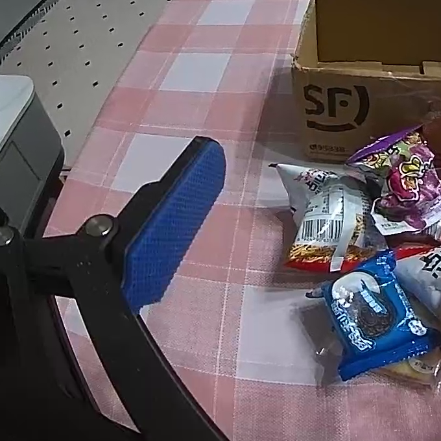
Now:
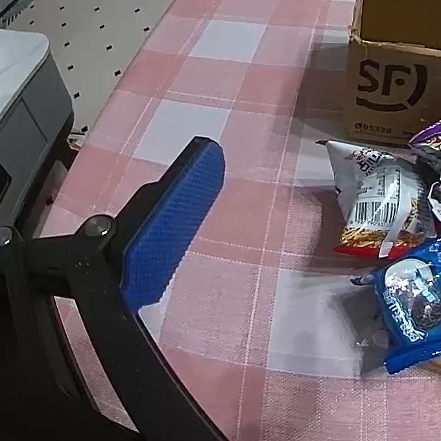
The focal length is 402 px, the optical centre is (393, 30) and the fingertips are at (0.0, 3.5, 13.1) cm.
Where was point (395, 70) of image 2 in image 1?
[338, 92]
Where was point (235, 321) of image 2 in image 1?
[207, 334]
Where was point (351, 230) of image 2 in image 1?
[298, 247]
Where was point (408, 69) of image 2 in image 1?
[349, 91]
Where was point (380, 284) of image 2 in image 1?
[328, 297]
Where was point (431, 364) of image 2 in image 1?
[386, 371]
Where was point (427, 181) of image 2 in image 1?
[371, 198]
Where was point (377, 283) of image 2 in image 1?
[325, 296]
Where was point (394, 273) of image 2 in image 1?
[341, 286]
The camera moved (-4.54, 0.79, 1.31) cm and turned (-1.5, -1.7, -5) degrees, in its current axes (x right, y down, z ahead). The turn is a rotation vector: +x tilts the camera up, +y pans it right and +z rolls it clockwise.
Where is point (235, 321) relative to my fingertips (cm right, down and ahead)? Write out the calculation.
In image 1: (207, 334)
Lens distortion: too large to triangulate
Depth by eye ~ 22.3 cm
Right of the camera ~ -11.8 cm
Down from the camera ~ 21.7 cm
Offset = (right, down, depth) - fingertips = (-11.8, 21.7, 22.3) - (0.0, 3.5, 13.1) = (-11.8, 18.2, 9.2) cm
Is that point where the fingertips would close? no
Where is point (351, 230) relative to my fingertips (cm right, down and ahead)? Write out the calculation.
In image 1: (298, 247)
Lens distortion: too large to triangulate
Depth by eye ~ 24.9 cm
Right of the camera ~ -2.9 cm
Down from the camera ~ 13.7 cm
Offset = (right, down, depth) - fingertips = (-2.9, 13.7, 24.9) - (0.0, 3.5, 13.1) = (-2.9, 10.2, 11.8) cm
Is that point where the fingertips would close? no
